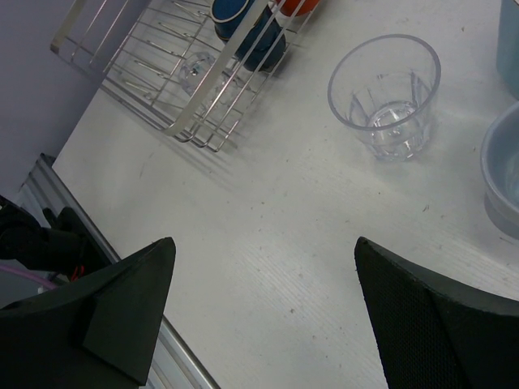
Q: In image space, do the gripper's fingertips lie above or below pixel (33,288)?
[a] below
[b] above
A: b
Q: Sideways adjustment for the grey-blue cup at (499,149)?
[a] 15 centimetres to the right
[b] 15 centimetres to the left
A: a
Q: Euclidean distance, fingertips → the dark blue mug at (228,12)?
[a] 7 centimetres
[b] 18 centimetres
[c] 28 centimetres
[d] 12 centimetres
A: c
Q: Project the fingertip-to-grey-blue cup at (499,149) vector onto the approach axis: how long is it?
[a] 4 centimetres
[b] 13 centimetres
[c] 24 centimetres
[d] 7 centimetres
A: d
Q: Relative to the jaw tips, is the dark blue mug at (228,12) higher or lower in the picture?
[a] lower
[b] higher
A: b
